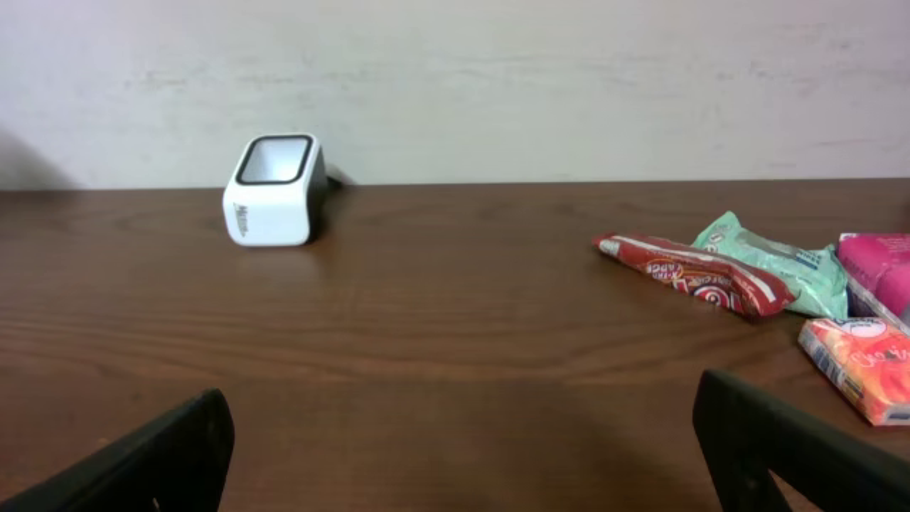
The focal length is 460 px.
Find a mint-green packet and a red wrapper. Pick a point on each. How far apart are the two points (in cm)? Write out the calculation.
Mint-green packet: at (811, 270), depth: about 35.4 cm
Red wrapper: at (705, 275), depth: about 37.3 cm
Difference in the image plane: about 7.2 cm
Depth difference = 37.3 - 35.4 = 1.9 cm
Straight-line distance = sqrt(difference in the image plane^2 + depth difference^2) = sqrt(7.2^2 + 1.9^2) = 7.4 cm
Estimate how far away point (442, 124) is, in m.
0.57
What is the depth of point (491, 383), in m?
0.32
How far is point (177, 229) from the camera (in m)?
0.53
